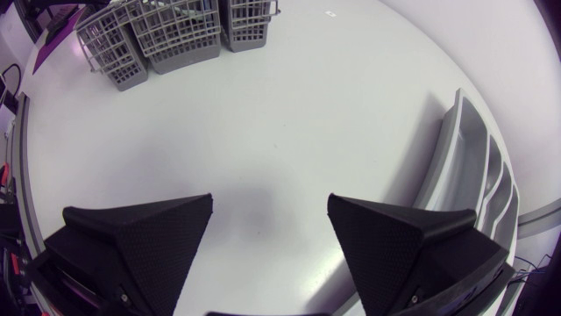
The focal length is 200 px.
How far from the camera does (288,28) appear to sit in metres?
0.265

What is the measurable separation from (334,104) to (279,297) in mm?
204

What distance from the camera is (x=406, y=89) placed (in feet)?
0.800

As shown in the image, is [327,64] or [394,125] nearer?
[394,125]

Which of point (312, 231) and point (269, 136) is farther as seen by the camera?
point (269, 136)

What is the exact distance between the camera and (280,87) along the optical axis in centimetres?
21.7

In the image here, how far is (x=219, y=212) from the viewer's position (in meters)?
0.161

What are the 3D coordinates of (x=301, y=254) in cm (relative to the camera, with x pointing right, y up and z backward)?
(2.5, -9.2, -15.3)

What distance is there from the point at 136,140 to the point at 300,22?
0.954 feet

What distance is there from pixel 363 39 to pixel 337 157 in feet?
0.767

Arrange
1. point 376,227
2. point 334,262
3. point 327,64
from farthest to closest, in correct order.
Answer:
point 327,64
point 334,262
point 376,227

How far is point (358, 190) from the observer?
0.588ft

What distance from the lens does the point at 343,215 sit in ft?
0.281

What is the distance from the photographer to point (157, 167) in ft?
0.558

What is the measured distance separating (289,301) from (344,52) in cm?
31.4

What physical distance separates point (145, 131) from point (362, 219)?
0.211 m

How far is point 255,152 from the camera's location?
0.185 metres

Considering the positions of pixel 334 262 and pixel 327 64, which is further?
pixel 327 64

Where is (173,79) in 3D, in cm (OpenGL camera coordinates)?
(-12.0, 8.3, -21.0)

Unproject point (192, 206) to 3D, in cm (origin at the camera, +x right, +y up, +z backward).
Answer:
(-3.5, -2.6, -8.0)

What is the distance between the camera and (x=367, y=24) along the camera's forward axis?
1.005 feet

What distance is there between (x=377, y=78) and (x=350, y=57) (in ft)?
0.163

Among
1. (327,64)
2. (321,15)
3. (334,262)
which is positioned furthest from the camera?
(321,15)
